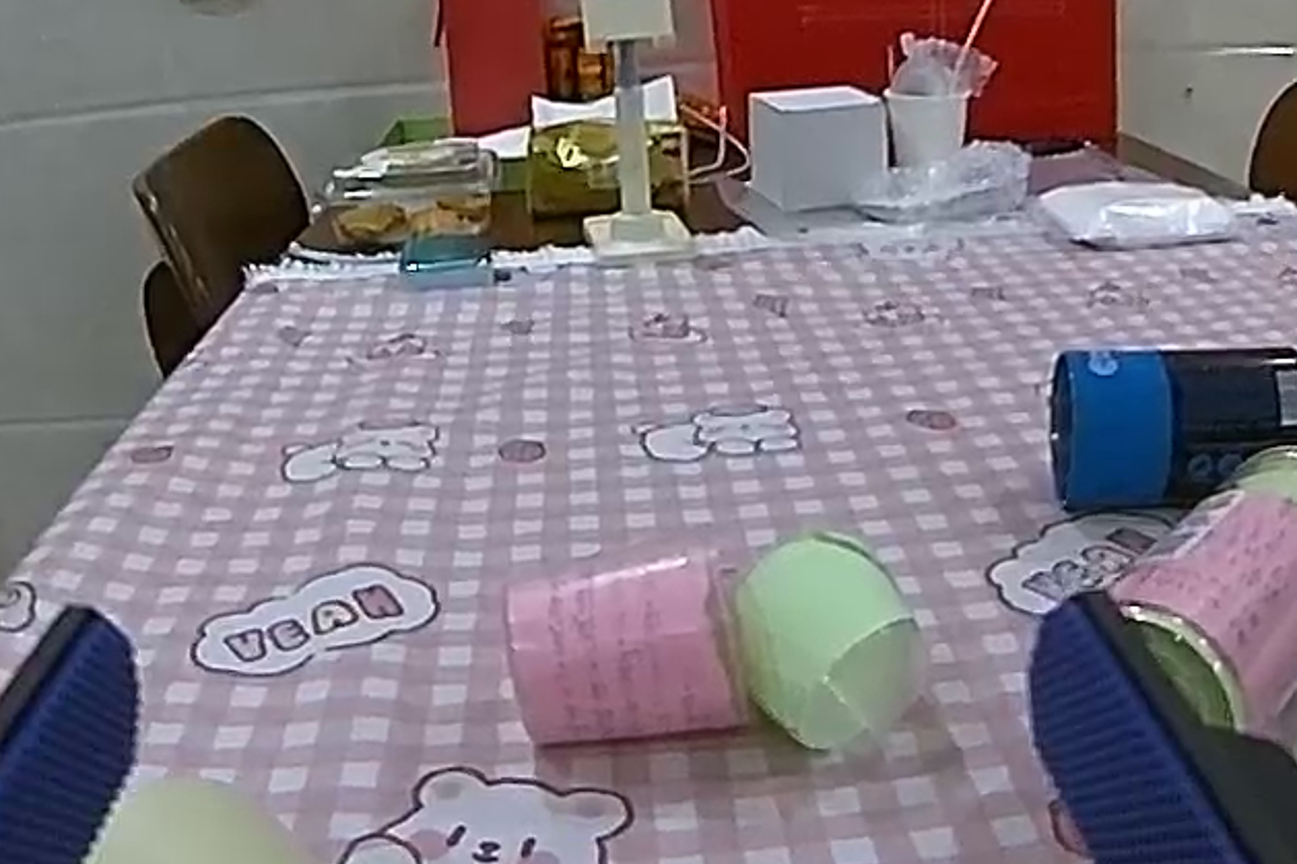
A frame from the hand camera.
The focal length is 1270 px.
A cursor meant for the green cup at pixel 825,640 was placed on the pink cup at pixel 619,648 by mistake. Which direction, as seen in this photo, corrects it: left or right?
Options: left | right
right
Horizontally speaking, is the pink cup at pixel 619,648 between the green cup at pixel 825,640 and the left edge of the image?
Options: no | yes
yes
